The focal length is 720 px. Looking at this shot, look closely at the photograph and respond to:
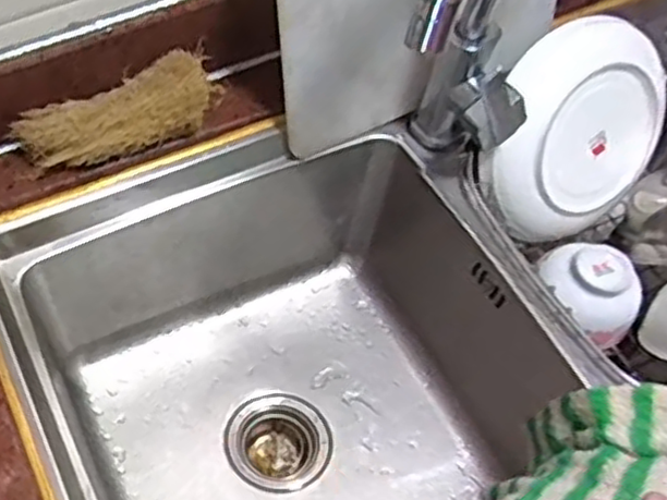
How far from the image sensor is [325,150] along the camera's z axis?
0.741 m

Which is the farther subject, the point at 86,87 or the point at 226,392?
the point at 226,392

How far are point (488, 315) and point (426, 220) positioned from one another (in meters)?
0.112

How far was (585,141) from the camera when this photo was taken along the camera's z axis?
793mm

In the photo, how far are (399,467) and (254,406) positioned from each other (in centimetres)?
16.6

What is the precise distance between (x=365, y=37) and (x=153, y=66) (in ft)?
0.609

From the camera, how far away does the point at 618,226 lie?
2.858ft

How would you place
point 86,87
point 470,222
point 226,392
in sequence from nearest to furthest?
point 86,87 < point 470,222 < point 226,392

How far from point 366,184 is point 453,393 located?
0.239 metres

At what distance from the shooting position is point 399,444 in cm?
78.9

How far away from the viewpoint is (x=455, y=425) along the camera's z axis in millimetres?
797

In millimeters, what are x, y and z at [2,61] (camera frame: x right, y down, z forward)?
(-275, -158, 595)

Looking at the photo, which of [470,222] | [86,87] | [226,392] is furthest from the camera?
[226,392]

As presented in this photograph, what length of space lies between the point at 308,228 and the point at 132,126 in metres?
0.285

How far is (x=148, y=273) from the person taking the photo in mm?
738

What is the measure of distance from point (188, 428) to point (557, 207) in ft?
1.414

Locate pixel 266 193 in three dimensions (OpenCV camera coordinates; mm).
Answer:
(-72, -55, 761)

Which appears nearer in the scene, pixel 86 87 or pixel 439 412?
pixel 86 87

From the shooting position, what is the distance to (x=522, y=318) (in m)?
0.691

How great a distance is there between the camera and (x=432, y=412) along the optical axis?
81.1cm

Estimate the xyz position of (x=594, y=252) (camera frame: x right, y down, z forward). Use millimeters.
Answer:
(238, 10, 774)

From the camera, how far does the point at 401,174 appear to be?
77.7 cm
